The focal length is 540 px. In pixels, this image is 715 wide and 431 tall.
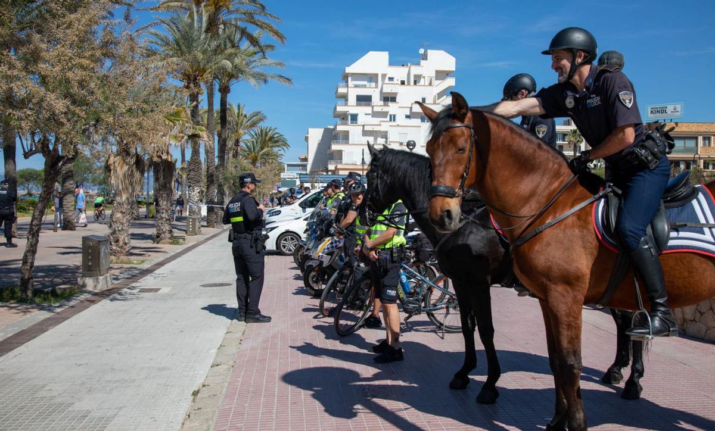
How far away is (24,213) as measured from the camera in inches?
1577

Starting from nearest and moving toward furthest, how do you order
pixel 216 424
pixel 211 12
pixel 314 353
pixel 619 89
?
pixel 619 89
pixel 216 424
pixel 314 353
pixel 211 12

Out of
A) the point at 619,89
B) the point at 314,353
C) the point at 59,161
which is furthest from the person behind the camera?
the point at 59,161

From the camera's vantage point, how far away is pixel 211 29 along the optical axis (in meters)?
25.6

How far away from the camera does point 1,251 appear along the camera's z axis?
55.3 ft

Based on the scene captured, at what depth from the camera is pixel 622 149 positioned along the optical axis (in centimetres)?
345

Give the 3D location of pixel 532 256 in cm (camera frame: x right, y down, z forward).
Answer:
(113, 26, 350)

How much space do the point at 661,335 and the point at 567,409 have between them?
79cm

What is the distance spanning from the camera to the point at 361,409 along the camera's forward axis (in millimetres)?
4895

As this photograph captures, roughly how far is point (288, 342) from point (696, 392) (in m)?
4.69

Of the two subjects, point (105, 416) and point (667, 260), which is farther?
point (105, 416)

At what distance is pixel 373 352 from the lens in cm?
679

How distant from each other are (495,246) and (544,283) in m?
1.88

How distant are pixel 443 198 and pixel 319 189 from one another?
18.4 metres

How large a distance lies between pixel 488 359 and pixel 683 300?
6.61 ft

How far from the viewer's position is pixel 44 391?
17.7 feet

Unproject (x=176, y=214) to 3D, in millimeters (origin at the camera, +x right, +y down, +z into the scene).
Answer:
(-14249, -117, 42562)

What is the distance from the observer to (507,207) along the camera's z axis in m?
3.63

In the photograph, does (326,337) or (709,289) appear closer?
(709,289)

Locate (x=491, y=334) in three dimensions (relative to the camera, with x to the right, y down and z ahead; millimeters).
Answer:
(1277, 1135, 5176)

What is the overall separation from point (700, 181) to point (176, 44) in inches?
845

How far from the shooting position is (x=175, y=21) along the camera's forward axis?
24.4m

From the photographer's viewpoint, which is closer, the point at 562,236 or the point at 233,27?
the point at 562,236
